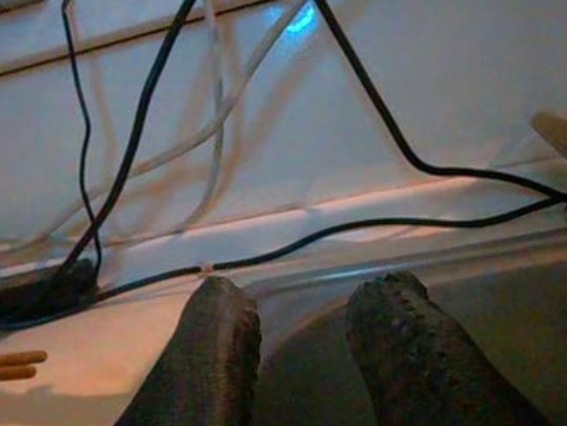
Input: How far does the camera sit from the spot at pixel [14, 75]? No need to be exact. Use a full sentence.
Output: From the lens, the spot at pixel [14, 75] is about 43cm away.
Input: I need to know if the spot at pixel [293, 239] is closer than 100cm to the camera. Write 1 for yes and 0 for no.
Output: 1
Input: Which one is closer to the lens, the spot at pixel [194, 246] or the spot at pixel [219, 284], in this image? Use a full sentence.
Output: Measured from the camera, the closer of the spot at pixel [194, 246] and the spot at pixel [219, 284] is the spot at pixel [219, 284].
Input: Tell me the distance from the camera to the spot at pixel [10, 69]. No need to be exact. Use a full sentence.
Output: Seen from the camera, the spot at pixel [10, 69] lies at a depth of 43cm.
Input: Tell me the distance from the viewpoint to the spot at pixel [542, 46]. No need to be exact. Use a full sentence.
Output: Relative to the camera, the spot at pixel [542, 46] sits at a depth of 38cm.
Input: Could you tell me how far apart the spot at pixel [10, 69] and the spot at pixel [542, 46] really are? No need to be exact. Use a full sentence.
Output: The straight-line distance between the spot at pixel [10, 69] and the spot at pixel [542, 46] is 39cm.
